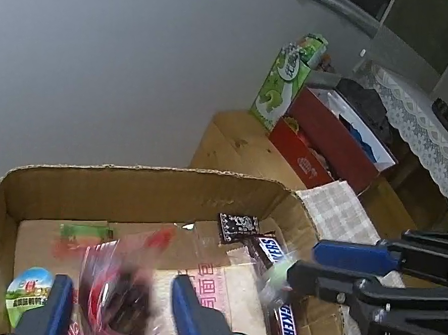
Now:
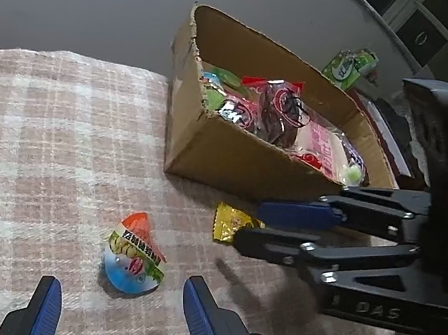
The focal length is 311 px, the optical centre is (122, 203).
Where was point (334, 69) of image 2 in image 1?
[280, 70]
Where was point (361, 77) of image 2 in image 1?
[313, 70]
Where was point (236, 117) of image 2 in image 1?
out of view
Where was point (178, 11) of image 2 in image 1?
[78, 78]
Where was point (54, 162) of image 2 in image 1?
out of view
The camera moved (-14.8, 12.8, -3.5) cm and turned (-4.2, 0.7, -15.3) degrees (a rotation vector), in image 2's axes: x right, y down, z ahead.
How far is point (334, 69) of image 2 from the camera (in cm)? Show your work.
Match in image 1: (280, 70)
Lens distortion: too large to triangulate
Depth by eye: about 74.4 cm
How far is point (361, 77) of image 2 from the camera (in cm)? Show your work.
Match in image 1: (313, 70)
Lens distortion: too large to triangulate
Depth by eye: about 68.5 cm
